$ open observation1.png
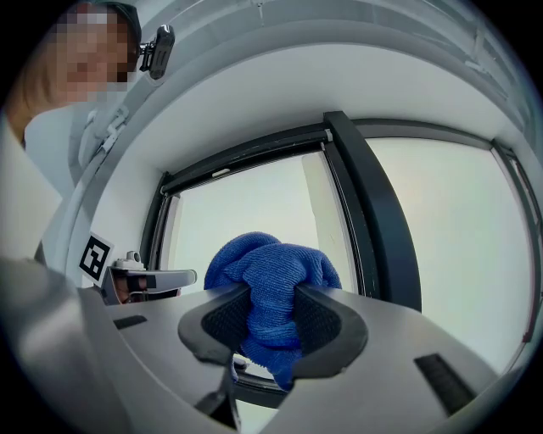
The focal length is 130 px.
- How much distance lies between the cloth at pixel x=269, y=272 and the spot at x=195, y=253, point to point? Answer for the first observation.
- approx. 52.7 centimetres
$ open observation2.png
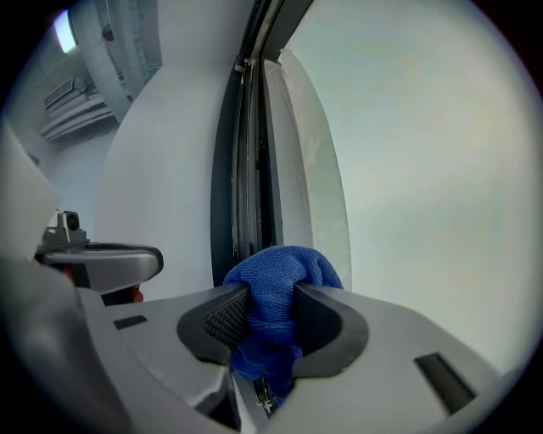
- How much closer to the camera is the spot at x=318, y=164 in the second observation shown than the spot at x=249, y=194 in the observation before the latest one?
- 36.0 centimetres
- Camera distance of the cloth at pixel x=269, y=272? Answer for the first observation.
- approx. 9.6 centimetres
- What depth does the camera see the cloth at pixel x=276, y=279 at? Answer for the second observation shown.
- approx. 9.5 centimetres
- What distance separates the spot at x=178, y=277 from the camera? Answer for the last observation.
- approx. 17.1 centimetres
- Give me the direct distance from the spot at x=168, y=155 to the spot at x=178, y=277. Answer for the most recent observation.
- approx. 21.9 centimetres
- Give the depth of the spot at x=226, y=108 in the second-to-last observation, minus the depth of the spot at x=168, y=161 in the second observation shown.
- 18.5 centimetres
